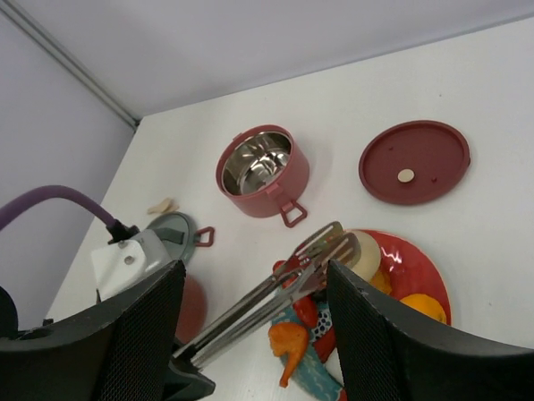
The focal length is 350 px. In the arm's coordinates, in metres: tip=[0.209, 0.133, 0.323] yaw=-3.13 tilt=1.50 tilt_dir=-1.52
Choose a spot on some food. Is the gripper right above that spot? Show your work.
Food: at (423, 303)
Where the gripper would land: (393, 384)
Error right in the picture ≈ 0.053 m
Error up in the picture ≈ 0.065 m
Picture right, in the arm's axes = (cos(yaw), sin(yaw)) = (cos(-3.13), sin(-3.13)) = (-1.000, -0.012)
Picture up, in the arm's axes = (-sin(yaw), cos(yaw)) = (0.012, -1.000)
Move = error right × picture right + error up × picture up = 0.053 × (-1.000, -0.012) + 0.065 × (0.012, -1.000) = (-0.052, -0.066) m
Goal = tip + move = (0.209, 0.133) + (-0.052, -0.066) = (0.157, 0.067) m
Length of the move = √((-0.052)² + (-0.066)²) = 0.084 m
Lined up (within 0.02 m)? 0.084 ≥ 0.02, so no
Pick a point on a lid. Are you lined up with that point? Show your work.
Lid: at (417, 160)
Where the gripper would land: (393, 384)
Error right in the picture ≈ 0.095 m
Error up in the picture ≈ 0.280 m
Picture right, in the arm's axes = (cos(yaw), sin(yaw)) = (cos(-3.13), sin(-3.13)) = (-1.000, -0.012)
Picture up, in the arm's axes = (-sin(yaw), cos(yaw)) = (0.012, -1.000)
Move = error right × picture right + error up × picture up = 0.095 × (-1.000, -0.012) + 0.280 × (0.012, -1.000) = (-0.092, -0.281) m
Goal = tip + move = (0.209, 0.133) + (-0.092, -0.281) = (0.117, -0.148) m
Length of the move = √((-0.092)² + (-0.281)²) = 0.296 m
Lined up (within 0.02 m)? 0.296 ≥ 0.02, so no
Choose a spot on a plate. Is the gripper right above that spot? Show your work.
Plate: at (413, 273)
Where the gripper would land: (393, 384)
Error right in the picture ≈ 0.050 m
Error up in the picture ≈ 0.111 m
Picture right, in the arm's axes = (cos(yaw), sin(yaw)) = (cos(-3.13), sin(-3.13)) = (-1.000, -0.012)
Picture up, in the arm's axes = (-sin(yaw), cos(yaw)) = (0.012, -1.000)
Move = error right × picture right + error up × picture up = 0.050 × (-1.000, -0.012) + 0.111 × (0.012, -1.000) = (-0.049, -0.112) m
Goal = tip + move = (0.209, 0.133) + (-0.049, -0.112) = (0.160, 0.021) m
Length of the move = √((-0.049)² + (-0.112)²) = 0.122 m
Lined up (within 0.02 m)? 0.122 ≥ 0.02, so no
